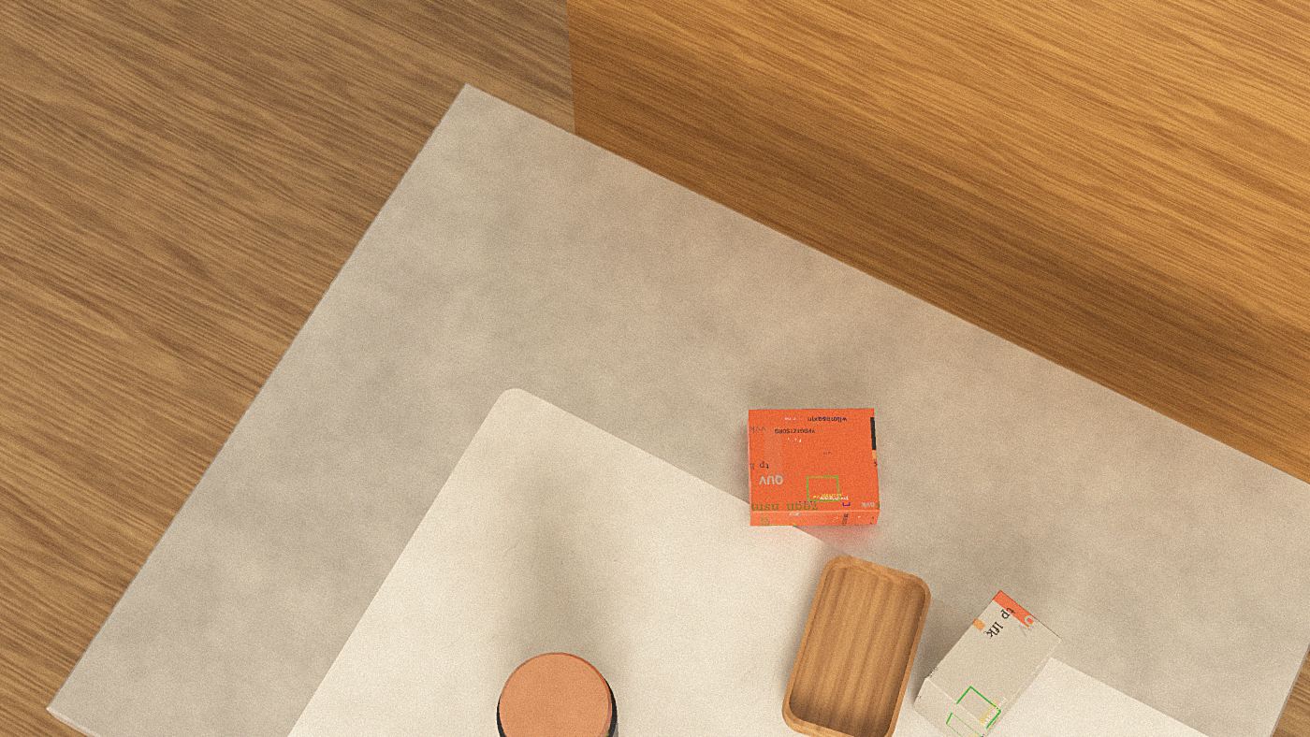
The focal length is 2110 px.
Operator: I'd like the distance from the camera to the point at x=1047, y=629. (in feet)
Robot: Its depth is about 4.3ft.
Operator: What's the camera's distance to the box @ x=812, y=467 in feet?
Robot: Close to 4.6ft.
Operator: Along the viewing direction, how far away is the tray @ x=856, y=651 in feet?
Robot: About 4.6ft.
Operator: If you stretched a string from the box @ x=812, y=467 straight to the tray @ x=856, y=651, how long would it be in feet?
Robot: 0.4ft or so.
